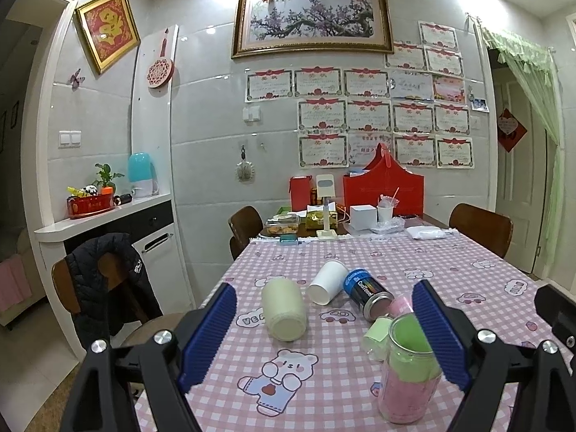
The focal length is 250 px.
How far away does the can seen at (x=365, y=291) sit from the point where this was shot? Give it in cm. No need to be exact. 44 centimeters.
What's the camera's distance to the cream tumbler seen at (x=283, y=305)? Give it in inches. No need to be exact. 15 inches.
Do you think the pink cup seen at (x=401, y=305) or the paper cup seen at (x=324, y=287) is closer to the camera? The pink cup.
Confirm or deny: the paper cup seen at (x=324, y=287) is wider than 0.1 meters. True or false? False.
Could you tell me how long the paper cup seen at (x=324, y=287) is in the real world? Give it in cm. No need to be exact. 10 centimeters.
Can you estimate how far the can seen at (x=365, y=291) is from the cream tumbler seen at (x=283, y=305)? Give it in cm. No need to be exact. 15 centimeters.
